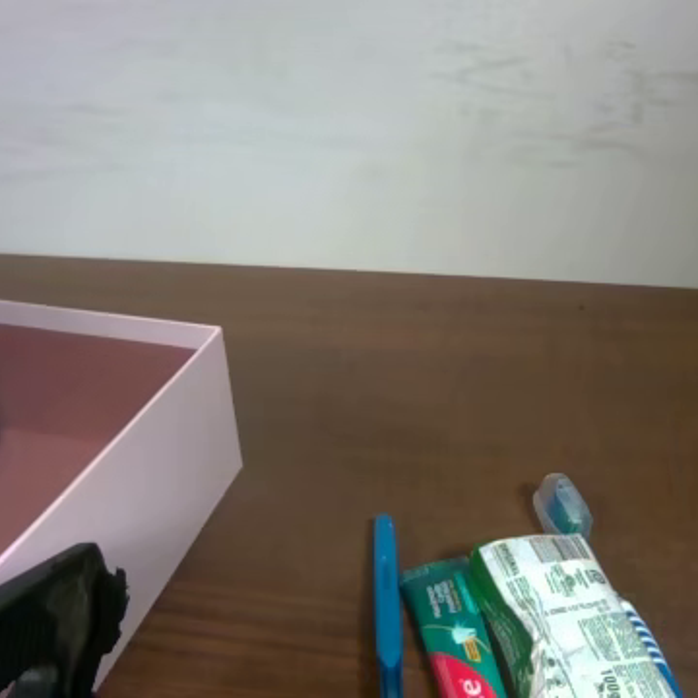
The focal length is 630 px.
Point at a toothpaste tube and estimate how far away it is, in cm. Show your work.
Pixel: (439, 598)
Opposite edges: (424, 643), (483, 625)
Size in the image = √((483 − 424)² + (643 − 625)²) = 62 px
True size ≈ 2.6 cm
Depth = focal length × true size / size in the image = 630 × 2.6 / 62 = 26.4 cm
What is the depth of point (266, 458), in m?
0.38
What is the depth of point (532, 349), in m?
0.50
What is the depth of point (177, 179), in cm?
59.7
